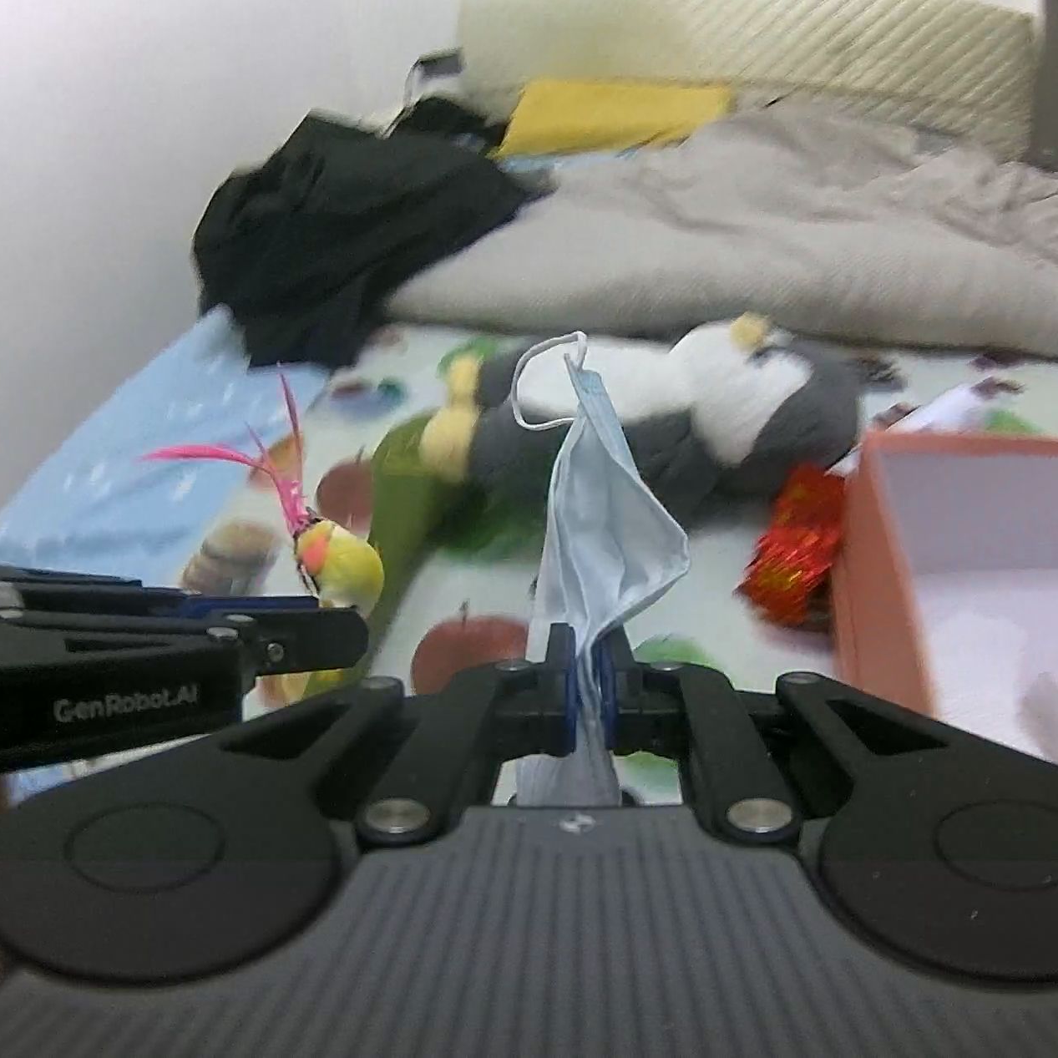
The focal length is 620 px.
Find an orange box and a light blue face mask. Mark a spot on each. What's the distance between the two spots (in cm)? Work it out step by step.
Orange box: at (999, 565), depth ≈ 37.9 cm
Light blue face mask: at (614, 550), depth ≈ 15.3 cm
Gap in the image plane ≈ 30.2 cm
Depth gap = 37.9 - 15.3 = 22.6 cm
Straight-line distance = sqrt(gap in the image plane^2 + depth gap^2) = sqrt(30.2^2 + 22.6^2) = 37.7 cm
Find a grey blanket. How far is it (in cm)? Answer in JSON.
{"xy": [842, 226], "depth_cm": 68.5}
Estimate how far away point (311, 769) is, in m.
0.063
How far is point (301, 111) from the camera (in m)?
1.594
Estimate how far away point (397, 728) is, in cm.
8.4
